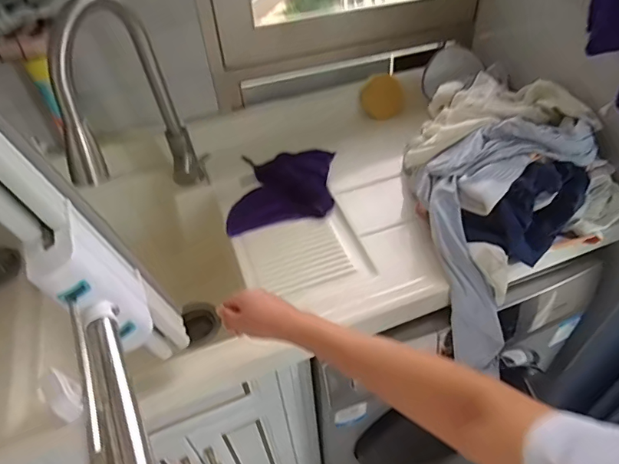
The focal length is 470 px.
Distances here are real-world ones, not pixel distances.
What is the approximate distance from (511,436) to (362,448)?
0.798 meters

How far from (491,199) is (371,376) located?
1.420ft

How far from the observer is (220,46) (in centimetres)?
98.0

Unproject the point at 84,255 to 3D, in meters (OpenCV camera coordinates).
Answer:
(-0.238, 0.025, 0.515)

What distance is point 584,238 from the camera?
797 mm

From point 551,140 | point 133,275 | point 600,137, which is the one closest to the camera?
point 133,275

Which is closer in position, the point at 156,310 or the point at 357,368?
the point at 357,368

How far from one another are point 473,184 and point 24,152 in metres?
0.643

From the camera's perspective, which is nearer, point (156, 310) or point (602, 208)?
point (156, 310)

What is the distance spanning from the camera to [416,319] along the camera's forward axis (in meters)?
0.802

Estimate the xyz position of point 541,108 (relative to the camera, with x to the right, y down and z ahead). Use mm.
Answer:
(453, -242, 881)

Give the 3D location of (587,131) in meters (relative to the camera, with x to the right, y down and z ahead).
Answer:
(0.479, -0.173, 0.771)

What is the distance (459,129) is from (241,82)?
1.668 feet

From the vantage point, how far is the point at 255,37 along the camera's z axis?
0.994 m

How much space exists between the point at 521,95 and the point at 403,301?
1.716ft

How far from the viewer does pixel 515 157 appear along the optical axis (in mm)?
793

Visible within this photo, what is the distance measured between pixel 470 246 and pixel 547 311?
355mm

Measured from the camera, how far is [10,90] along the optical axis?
37.35 inches

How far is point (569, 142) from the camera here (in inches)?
29.48

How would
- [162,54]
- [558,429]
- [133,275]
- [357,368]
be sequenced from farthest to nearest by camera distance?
[162,54] > [133,275] > [357,368] > [558,429]

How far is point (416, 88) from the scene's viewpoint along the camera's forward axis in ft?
3.796

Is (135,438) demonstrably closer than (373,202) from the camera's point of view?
Yes

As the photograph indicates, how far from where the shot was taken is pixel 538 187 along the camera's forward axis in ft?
2.511
